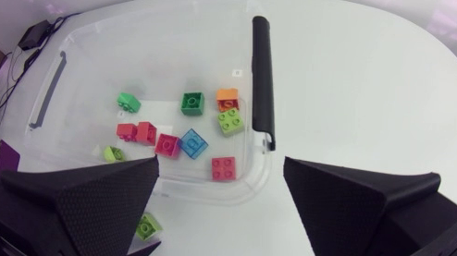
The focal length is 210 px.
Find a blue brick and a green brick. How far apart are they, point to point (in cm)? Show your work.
Blue brick: at (191, 142), depth ≈ 30.3 cm
Green brick: at (228, 118), depth ≈ 30.7 cm
Difference in the image plane ≈ 6.4 cm
Depth difference = 30.7 - 30.3 = 0.4 cm
Total distance = √(difference in the image plane² + depth difference²) = √(6.4² + 0.4²) = 6.4 cm
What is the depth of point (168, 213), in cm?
28.1
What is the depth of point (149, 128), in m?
0.318
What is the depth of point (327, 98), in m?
0.318
